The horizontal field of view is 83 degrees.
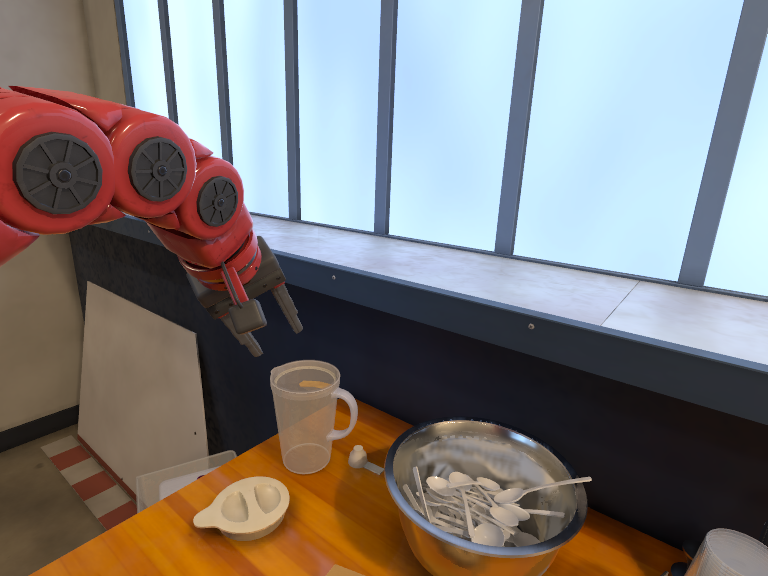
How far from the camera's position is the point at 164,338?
147.5 cm

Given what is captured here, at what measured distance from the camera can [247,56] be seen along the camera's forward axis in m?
1.262

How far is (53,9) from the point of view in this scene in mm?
1709

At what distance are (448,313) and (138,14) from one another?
5.604 feet

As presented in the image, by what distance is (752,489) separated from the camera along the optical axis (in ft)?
1.798

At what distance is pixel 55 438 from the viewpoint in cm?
196.1

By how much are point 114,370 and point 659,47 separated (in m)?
1.944

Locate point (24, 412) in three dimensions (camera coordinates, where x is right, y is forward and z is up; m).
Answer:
(-1.573, 1.904, -0.545)

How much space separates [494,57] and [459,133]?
151mm

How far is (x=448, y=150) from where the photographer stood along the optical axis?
931 mm

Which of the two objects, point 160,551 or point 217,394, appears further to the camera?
point 217,394

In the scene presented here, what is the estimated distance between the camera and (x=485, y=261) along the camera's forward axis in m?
0.840

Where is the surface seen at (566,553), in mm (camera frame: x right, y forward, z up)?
(250, 596, -364)

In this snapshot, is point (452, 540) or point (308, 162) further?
point (308, 162)

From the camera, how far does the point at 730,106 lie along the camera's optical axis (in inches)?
24.67

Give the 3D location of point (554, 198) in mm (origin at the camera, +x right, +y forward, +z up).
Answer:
(320, 817, 168)

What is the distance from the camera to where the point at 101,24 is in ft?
5.634

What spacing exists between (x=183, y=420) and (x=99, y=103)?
1.370 m

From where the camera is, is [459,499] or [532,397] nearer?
[459,499]

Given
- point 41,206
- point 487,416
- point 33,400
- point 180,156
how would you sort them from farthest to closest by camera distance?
point 33,400
point 487,416
point 180,156
point 41,206

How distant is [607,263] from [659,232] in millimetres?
95

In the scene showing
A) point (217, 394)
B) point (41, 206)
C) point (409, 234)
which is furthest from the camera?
point (217, 394)

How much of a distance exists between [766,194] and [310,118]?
0.970 meters
